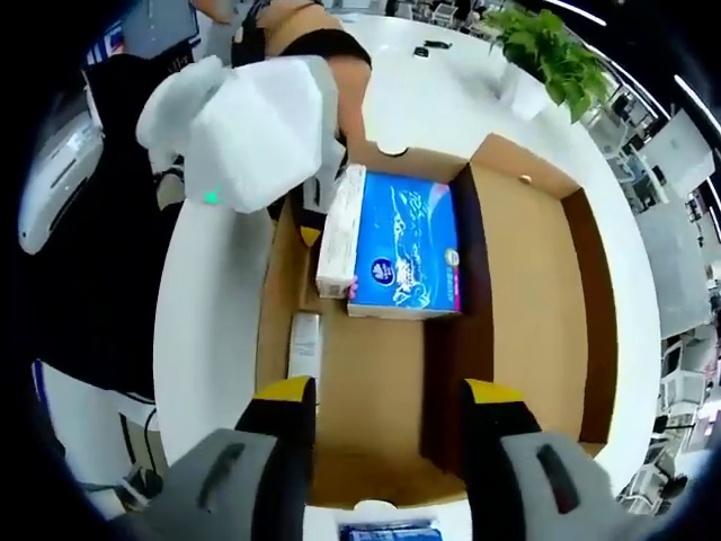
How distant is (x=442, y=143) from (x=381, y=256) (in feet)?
0.872

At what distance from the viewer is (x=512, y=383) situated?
0.141 metres

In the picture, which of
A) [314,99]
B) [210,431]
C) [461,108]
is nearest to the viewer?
[314,99]

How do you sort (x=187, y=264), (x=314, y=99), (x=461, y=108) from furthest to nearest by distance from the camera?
1. (x=461, y=108)
2. (x=187, y=264)
3. (x=314, y=99)

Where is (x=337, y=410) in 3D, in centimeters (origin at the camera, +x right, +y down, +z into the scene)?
(-3.8, 13.2, 20.2)

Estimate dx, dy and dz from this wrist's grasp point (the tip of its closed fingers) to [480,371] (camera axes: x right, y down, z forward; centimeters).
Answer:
(6.7, 1.7, 2.9)

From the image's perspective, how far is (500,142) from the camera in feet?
0.580

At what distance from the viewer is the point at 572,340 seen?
167 mm

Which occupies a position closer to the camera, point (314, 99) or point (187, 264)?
point (314, 99)

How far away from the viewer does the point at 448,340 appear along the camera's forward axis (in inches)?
8.50

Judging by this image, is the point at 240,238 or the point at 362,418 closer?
the point at 362,418

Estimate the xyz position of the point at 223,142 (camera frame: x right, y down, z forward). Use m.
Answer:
(-0.062, -0.054, 0.070)

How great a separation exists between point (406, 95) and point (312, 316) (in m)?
0.452

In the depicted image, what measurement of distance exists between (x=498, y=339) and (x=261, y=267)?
235 millimetres

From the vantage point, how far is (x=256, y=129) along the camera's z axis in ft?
0.249

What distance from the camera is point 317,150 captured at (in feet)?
0.338

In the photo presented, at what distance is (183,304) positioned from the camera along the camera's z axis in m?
0.210

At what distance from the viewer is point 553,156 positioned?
1.315 ft

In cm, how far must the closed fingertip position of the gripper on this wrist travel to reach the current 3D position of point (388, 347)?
10.2

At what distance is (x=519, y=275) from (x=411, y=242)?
0.317ft

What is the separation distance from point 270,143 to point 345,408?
0.728 feet

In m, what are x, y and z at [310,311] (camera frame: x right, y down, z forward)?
(-0.058, 0.032, 0.202)

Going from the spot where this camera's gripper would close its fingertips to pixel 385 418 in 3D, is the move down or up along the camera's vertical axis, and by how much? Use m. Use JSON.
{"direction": "down", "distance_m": 0.087}

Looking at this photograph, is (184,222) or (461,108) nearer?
(184,222)

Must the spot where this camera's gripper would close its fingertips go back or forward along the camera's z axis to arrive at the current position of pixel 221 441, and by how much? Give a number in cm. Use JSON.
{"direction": "back", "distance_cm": 8.0}

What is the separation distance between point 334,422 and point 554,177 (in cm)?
35.3

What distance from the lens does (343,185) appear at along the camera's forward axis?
0.201 m
